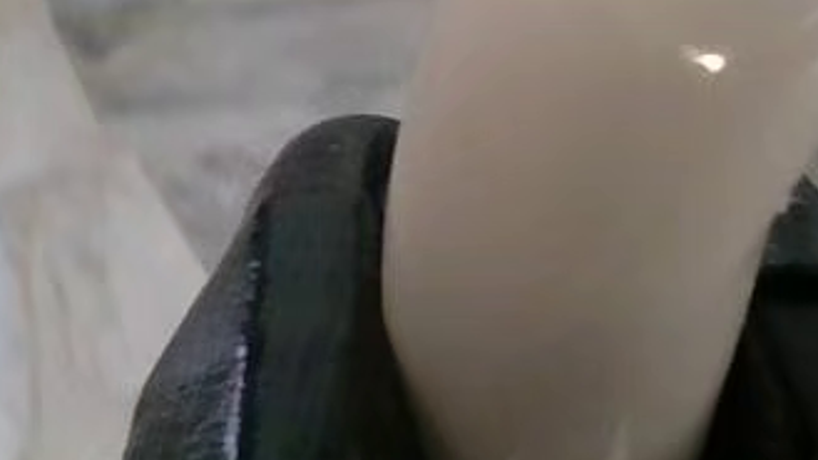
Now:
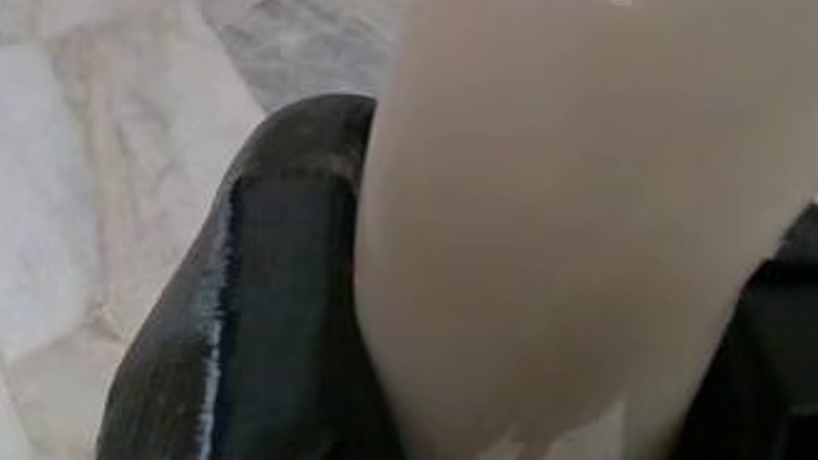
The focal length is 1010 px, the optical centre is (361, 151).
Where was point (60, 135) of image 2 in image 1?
out of view
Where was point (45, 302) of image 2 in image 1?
out of view
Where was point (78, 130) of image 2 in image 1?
[15, 281]
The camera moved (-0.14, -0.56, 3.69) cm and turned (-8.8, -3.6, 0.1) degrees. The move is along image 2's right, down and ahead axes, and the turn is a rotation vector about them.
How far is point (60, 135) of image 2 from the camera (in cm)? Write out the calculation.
Same point in image 1: out of view, so can't triangulate
Depth: about 97.5 cm
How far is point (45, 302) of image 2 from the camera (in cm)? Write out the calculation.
Same point in image 1: out of view, so can't triangulate
Depth: about 86.8 cm
